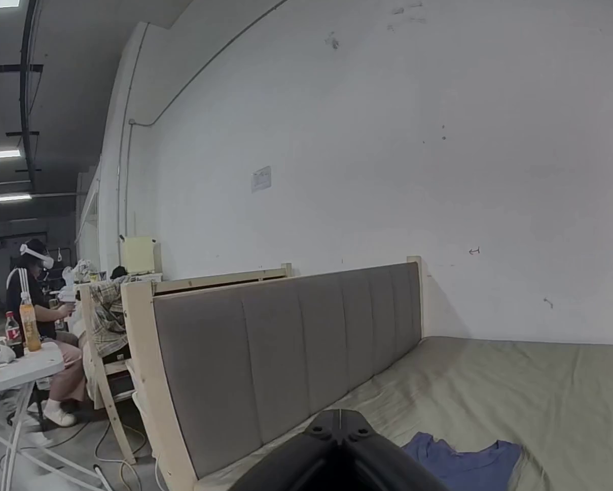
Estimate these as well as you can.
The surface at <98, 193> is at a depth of 345.2 cm.
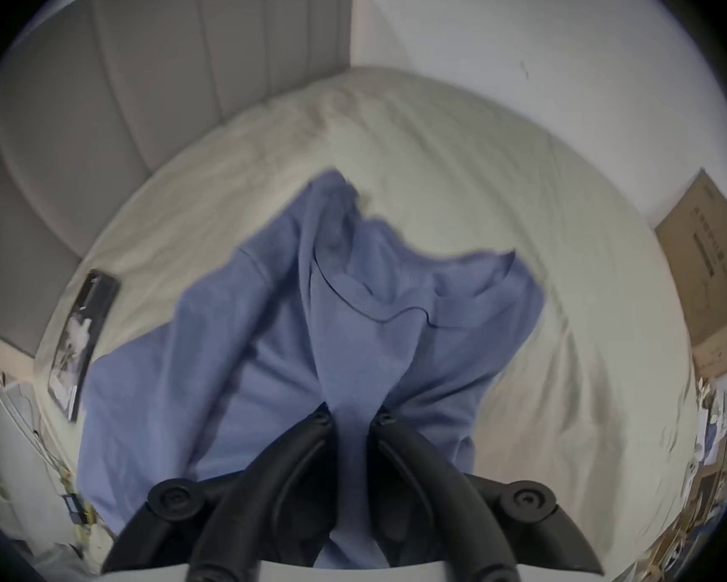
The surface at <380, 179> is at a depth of 24.2 cm.
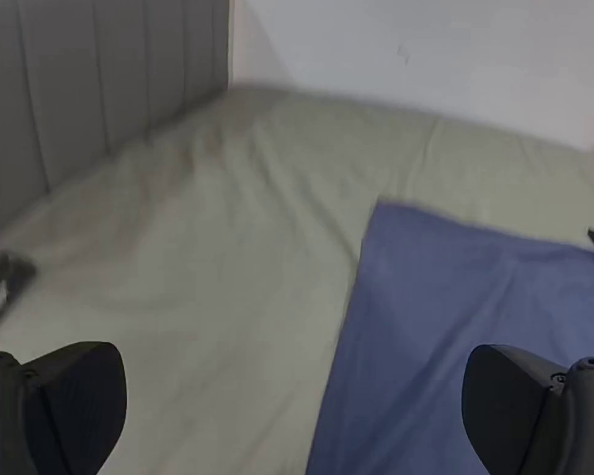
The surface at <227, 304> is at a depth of 38.9 cm.
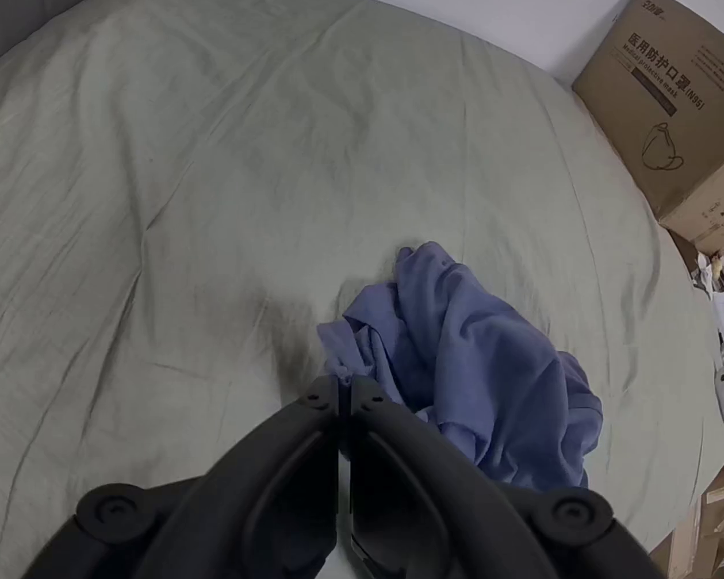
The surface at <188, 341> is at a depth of 19.9 cm.
